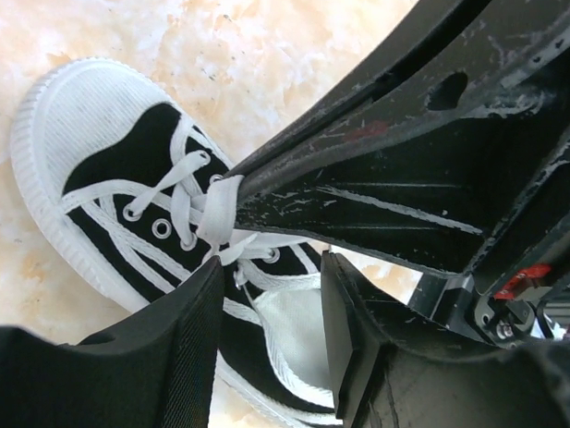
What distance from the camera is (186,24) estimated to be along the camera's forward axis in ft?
0.877

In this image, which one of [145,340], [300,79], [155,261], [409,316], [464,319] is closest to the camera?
[145,340]

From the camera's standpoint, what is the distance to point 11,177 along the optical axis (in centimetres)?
20.1

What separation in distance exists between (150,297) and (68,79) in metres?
0.109

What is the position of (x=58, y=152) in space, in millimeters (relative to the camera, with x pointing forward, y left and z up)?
(177, 102, 28)

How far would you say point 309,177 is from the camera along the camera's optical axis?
0.114 metres

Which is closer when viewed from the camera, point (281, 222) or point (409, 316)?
point (409, 316)

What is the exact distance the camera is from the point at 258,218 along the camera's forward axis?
0.129m

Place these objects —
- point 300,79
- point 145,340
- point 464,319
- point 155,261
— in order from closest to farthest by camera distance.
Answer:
1. point 145,340
2. point 155,261
3. point 300,79
4. point 464,319

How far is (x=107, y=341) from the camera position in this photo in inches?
2.75

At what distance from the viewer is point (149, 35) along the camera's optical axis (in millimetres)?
253

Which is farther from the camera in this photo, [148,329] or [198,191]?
[198,191]

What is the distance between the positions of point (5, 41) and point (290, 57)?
7.26 inches

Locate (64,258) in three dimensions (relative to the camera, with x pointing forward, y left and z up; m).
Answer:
(0.196, 0.110, -0.022)

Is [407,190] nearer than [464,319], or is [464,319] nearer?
[407,190]

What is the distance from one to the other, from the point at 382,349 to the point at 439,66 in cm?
6.0

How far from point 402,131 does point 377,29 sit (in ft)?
1.034

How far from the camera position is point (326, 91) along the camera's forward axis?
31.6 centimetres

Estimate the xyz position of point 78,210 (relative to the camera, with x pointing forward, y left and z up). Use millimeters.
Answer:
(177, 93, 2)

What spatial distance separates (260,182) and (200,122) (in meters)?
0.157

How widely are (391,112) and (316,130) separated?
26mm

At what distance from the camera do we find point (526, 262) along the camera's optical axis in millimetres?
102

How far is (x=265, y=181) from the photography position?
116mm
